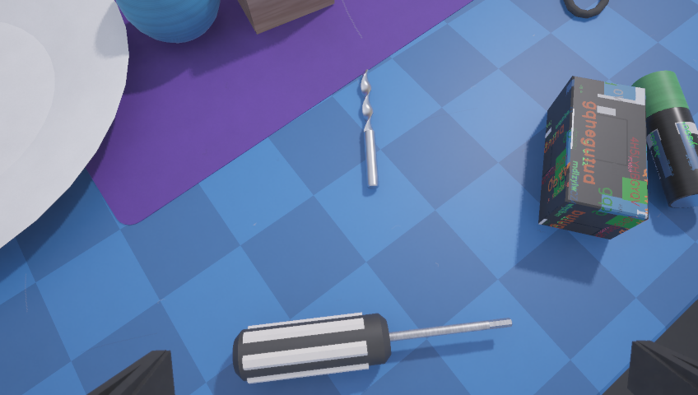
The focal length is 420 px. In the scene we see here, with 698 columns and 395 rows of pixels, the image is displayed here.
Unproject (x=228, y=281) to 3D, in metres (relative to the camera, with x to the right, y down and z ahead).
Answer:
(-0.058, 0.040, 0.202)

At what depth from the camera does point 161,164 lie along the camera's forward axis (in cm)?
22.7

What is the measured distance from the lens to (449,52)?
25.3 centimetres

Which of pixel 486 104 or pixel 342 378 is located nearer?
pixel 342 378

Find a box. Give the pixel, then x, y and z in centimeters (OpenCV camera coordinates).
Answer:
(595, 159), at (11.1, -1.7, 18.8)

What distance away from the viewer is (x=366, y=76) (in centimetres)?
24.1

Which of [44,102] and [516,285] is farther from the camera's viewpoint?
[44,102]

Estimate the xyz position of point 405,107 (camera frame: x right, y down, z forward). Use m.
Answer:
(0.032, -0.051, 0.238)

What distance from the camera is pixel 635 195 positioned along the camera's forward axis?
181mm

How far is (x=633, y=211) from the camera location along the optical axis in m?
0.178

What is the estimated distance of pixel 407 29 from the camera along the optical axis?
26.0 cm

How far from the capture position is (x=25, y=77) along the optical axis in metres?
0.247

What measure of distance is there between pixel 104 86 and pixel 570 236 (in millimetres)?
257

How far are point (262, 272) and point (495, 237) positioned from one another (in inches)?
4.57

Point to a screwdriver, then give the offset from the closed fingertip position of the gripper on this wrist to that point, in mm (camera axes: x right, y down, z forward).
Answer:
[328, 345], offset (-19, 26, 86)

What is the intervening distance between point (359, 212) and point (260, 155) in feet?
0.209

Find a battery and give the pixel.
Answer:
[672,137]

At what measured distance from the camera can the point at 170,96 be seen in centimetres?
24.4

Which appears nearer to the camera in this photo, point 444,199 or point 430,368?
point 430,368

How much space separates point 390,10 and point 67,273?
0.773 ft
